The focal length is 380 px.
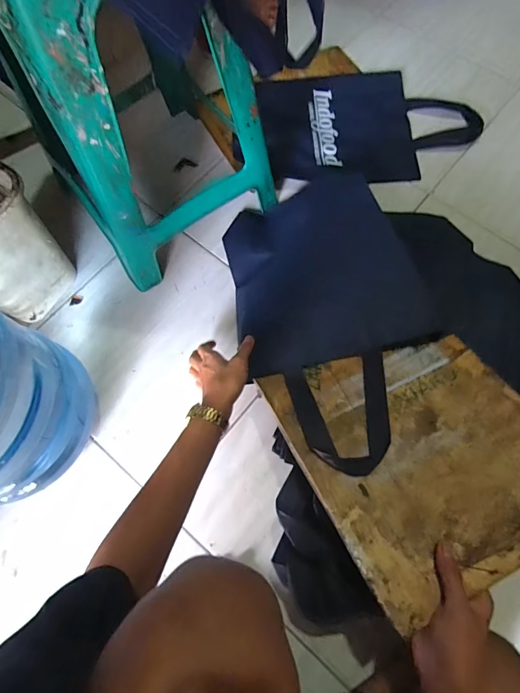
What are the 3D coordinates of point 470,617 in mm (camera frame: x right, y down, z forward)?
(199, 255, 356)

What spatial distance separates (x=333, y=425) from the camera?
1.639 ft

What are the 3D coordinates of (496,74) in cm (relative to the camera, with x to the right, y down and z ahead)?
(56.5, -65.2, 90.4)

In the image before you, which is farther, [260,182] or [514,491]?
[260,182]

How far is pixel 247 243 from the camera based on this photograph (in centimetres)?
74.4

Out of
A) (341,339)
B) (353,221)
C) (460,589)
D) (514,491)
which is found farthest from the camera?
(353,221)

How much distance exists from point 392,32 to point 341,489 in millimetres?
1114

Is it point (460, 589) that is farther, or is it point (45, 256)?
point (45, 256)

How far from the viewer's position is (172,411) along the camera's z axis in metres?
0.687

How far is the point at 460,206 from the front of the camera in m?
0.789

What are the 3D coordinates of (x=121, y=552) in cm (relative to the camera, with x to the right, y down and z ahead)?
(-14.6, 21.6, 39.6)

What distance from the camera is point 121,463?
65.4 centimetres

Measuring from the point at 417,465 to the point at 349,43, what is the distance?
1.026 metres

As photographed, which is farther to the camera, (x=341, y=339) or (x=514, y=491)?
(x=341, y=339)

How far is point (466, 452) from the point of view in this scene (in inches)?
17.74

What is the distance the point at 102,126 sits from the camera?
1.512 ft

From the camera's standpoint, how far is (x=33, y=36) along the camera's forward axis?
37.3cm

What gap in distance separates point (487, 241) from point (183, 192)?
0.636 m

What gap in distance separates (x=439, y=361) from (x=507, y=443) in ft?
0.428

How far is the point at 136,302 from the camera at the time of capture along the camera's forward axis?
2.382 feet

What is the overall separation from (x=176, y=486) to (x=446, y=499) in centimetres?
30.9

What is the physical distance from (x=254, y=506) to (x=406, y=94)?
0.962 meters

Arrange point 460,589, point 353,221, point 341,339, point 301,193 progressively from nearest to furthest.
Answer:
point 460,589 < point 341,339 < point 353,221 < point 301,193
